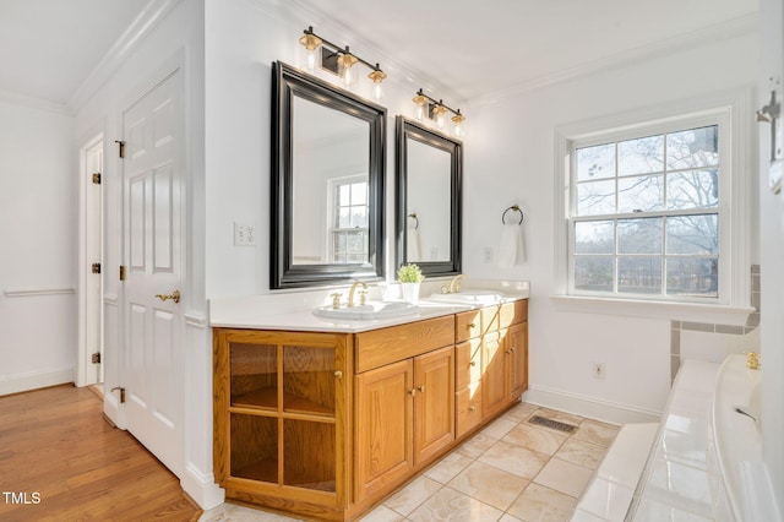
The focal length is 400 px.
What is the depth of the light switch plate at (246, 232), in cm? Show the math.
Edges: (244, 223), (244, 246)
Actual size: about 11.2 cm
Size in pixels = 246 - 223 = 23 px
Depth = focal length * actual size / size in pixels = 400 * 11.2 / 23 = 194.8 cm
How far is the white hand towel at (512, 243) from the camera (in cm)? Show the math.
Edges: (511, 224), (511, 268)
Actual size: about 34.1 cm
Size in pixels = 268 - 224 = 44 px
Depth = focal length * actual size / size in pixels = 400 * 34.1 / 44 = 310.0 cm
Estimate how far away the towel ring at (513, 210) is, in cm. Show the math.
Edges: (501, 215), (524, 215)
Actual size: about 18.0 cm
Size in pixels = 524 - 501 = 23 px
Depth = focal length * actual size / size in pixels = 400 * 18.0 / 23 = 313.0 cm
